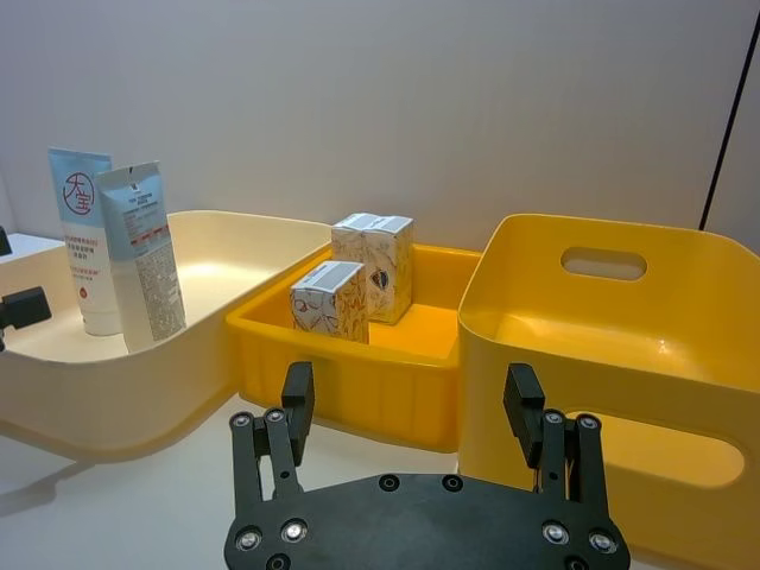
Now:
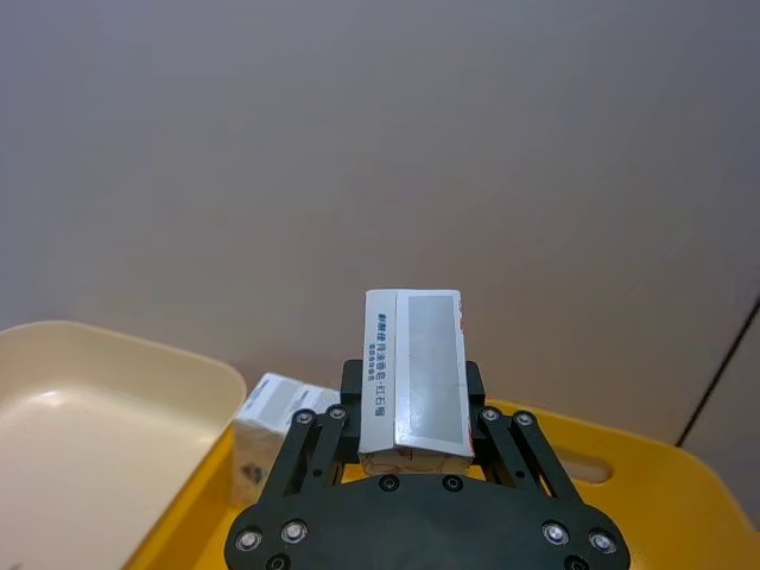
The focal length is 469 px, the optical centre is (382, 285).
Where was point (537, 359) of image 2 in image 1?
[566, 170]
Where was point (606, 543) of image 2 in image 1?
on the gripper
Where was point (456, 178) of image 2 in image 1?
[484, 28]
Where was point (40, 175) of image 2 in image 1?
[195, 95]
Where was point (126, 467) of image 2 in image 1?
hidden
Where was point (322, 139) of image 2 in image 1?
[385, 21]
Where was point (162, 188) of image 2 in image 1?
[276, 86]
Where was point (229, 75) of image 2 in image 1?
out of view
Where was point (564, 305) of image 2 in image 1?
[582, 117]
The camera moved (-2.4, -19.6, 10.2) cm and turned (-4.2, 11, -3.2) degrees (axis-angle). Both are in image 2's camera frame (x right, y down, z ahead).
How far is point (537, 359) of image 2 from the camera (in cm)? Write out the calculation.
In image 1: (566, 170)
Lens distortion: small
Without the rotation = (566, 170) rotated by (4.2, -11, 3.2) degrees = (477, 148)
Parallax in y = 148 − 359 = -211 px
Pixels from centre = 148 − 285 = -137 px
Depth = (focal length × move down − pixels from centre × move ahead) / parallax = (469 × (-19.6) − (-137) × 10.2) / (-211) = (-9192.4 − (-1397.4)) / (-211) = -7795 / (-211) = 36.9 cm
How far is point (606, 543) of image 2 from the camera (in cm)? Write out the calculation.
In image 1: it moves with the camera, so can't triangulate
Estimated depth ≈ 10.8 cm
